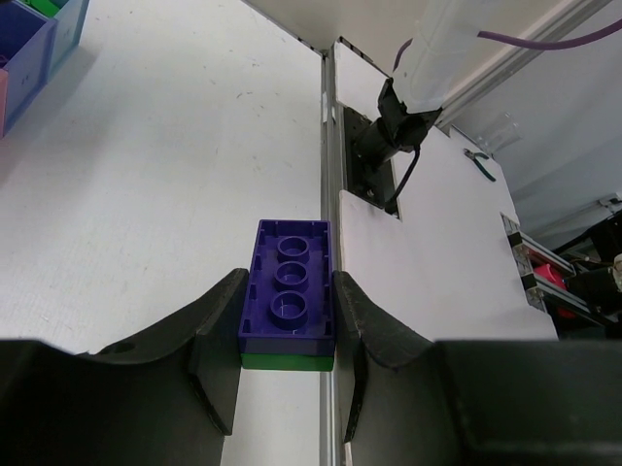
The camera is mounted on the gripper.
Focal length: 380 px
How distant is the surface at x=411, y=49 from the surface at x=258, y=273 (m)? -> 0.41
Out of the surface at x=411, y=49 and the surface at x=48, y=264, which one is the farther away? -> surface at x=411, y=49
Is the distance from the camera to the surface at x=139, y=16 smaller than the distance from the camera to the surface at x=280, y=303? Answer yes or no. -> no
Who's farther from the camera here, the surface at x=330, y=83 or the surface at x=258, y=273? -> surface at x=330, y=83
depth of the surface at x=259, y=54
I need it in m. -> 0.60
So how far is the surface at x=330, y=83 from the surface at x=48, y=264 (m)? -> 0.57
